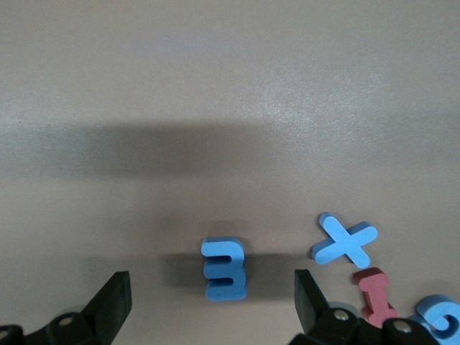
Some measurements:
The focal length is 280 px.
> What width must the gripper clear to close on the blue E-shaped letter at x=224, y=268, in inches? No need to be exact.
Somewhere near 1 inch.
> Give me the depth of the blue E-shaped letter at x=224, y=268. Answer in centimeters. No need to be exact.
The depth is 16 centimeters.
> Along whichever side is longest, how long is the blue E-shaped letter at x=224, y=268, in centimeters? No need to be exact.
About 4 centimeters.
